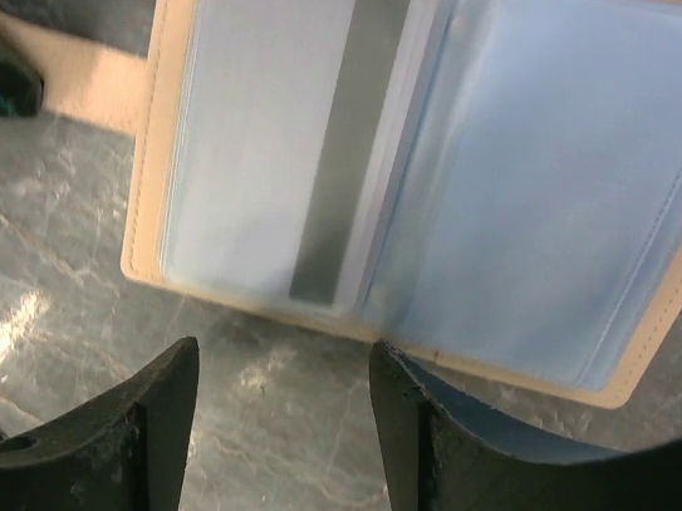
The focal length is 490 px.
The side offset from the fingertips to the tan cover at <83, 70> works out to 5.6 cm left.
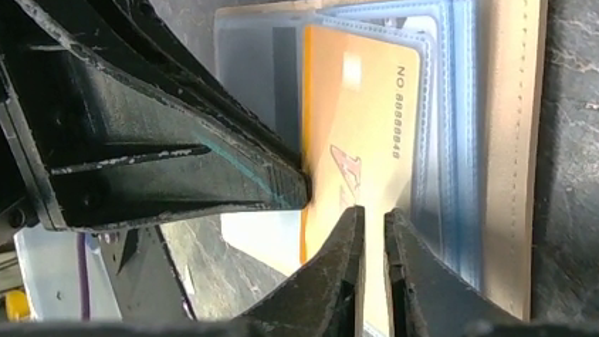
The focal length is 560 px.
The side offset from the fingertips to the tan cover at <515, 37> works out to 3.2 cm right.
